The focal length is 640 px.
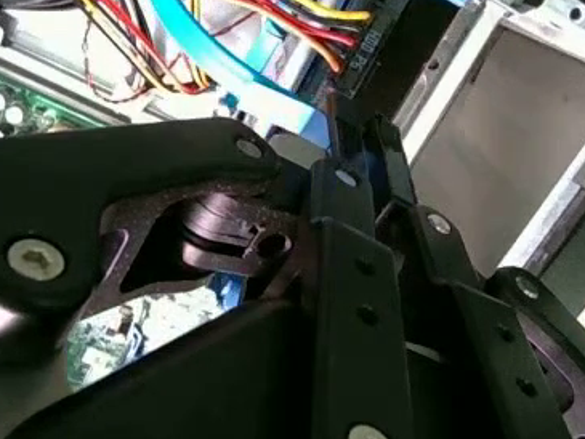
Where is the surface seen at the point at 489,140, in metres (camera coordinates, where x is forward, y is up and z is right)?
(0.265, 0.034, 0.084)

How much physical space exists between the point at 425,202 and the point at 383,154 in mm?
168

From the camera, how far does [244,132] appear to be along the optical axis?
0.385ft

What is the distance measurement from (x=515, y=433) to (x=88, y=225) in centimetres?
5.8

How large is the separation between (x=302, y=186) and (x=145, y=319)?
25.8 cm

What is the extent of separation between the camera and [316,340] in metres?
0.078

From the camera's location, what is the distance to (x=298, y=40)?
0.564 ft

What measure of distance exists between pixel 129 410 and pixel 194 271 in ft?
0.147

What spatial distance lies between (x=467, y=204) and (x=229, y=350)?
200mm

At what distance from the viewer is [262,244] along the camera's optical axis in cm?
11.5

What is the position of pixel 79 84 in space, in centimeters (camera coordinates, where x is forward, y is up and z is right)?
(30.9, 6.6, -10.4)

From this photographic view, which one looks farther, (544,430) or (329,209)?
(329,209)

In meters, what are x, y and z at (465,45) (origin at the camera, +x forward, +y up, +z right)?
(0.166, 0.046, 0.046)

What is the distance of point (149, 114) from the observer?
1.032 ft

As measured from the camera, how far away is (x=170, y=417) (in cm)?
6.8

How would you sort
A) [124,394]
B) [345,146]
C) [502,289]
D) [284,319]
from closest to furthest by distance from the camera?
[124,394]
[284,319]
[502,289]
[345,146]

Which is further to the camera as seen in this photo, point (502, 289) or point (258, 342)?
point (502, 289)

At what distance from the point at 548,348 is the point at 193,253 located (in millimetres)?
64

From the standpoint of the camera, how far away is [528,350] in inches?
3.71

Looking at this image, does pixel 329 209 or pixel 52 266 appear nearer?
pixel 52 266

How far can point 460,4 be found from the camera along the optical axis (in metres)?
0.153

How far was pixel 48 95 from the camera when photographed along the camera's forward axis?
12.08 inches

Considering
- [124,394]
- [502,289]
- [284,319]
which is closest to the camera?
[124,394]
